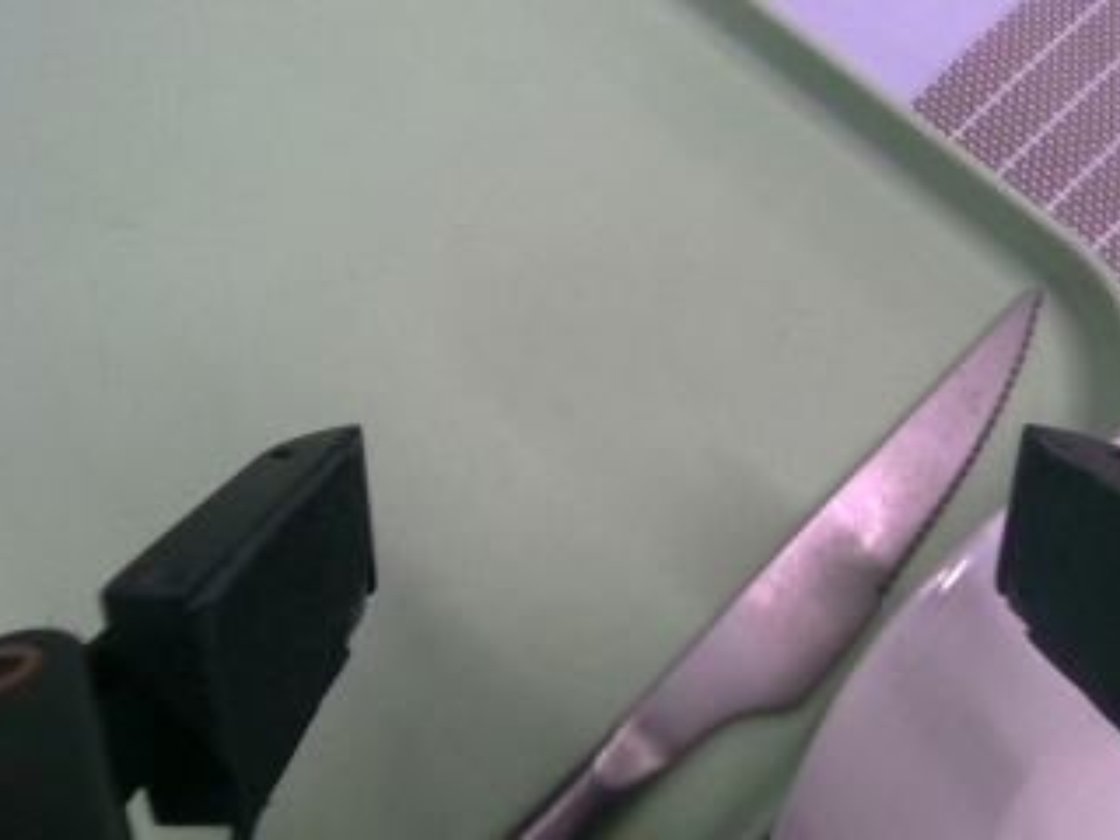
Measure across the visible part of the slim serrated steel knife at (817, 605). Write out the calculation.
True size: about 2.0 cm
Edges: (770, 561), (852, 637)
Apparent size = sqrt((852 - 770)^2 + (637 - 561)^2) = 112 px
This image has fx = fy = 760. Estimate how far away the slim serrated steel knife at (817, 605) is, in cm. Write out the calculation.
Depth = focal length * true size / apparent size = 760 * 2.0 / 112 = 13.6 cm
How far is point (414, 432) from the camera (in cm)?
16.3
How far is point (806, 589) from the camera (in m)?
0.145
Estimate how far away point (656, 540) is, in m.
0.152
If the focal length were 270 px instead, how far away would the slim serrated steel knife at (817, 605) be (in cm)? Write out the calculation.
Depth = focal length * true size / apparent size = 270 * 2.0 / 112 = 4.8 cm
